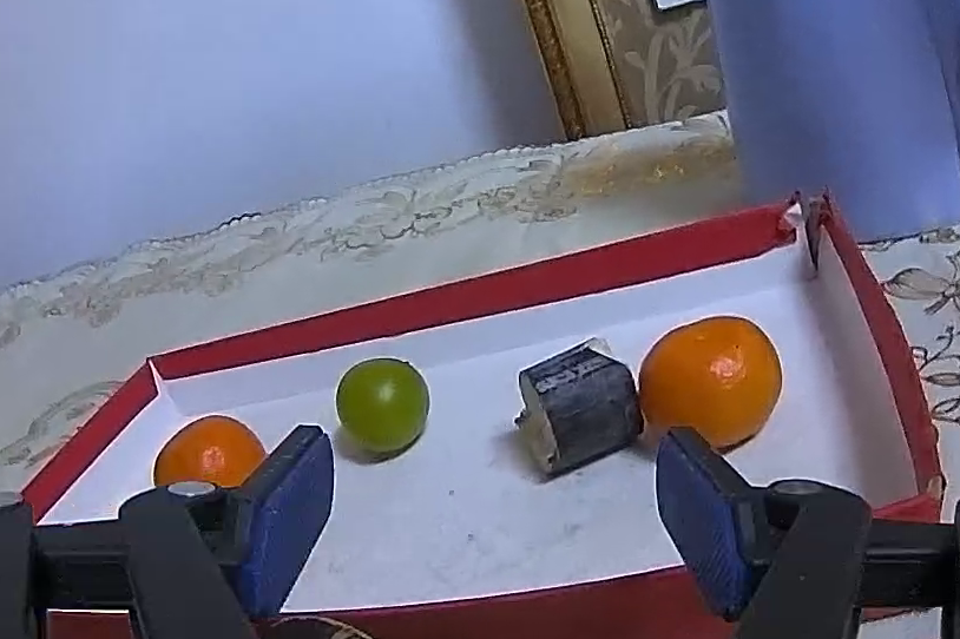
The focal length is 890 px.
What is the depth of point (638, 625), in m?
0.182
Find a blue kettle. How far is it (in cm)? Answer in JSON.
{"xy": [869, 31], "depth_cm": 33.5}
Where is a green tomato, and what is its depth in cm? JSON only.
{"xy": [385, 393], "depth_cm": 31.4}
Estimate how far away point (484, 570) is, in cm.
24.6
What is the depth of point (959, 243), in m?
0.334
